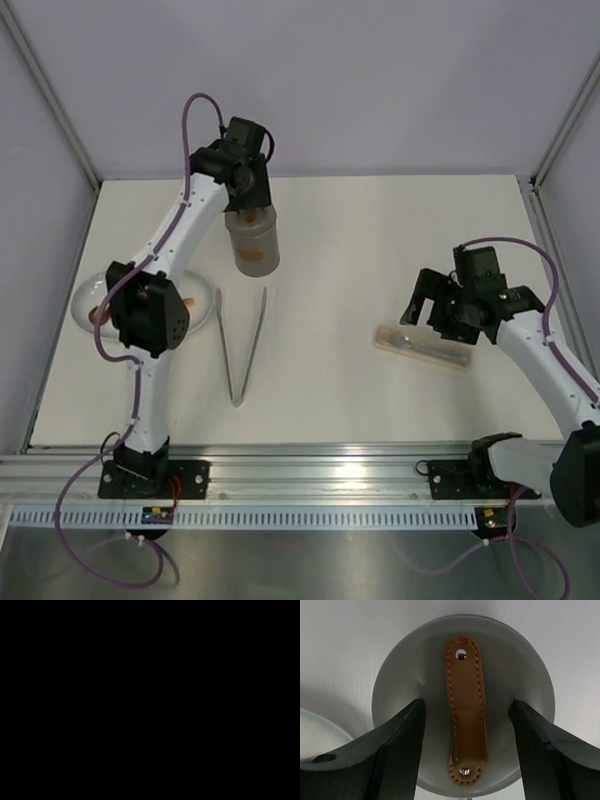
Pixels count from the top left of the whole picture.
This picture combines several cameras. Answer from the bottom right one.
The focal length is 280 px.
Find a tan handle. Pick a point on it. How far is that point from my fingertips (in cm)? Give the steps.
Where the fingertips would meet: at (471, 708), depth ≈ 14.9 cm
Tan handle: at (463, 666), depth ≈ 14.4 cm
Forward = object depth - fingertip depth = 14.4 - 14.9 = -0.5 cm
Right of the fingertips ≈ -0.4 cm
Down from the fingertips ≈ -2.2 cm
Total distance = √(forward² + right² + down²) = √((-0.5)² + (-0.4)² + (-2.2)²) = 2.3 cm
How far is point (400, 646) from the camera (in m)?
0.152
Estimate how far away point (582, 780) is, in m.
0.059
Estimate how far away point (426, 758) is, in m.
0.156
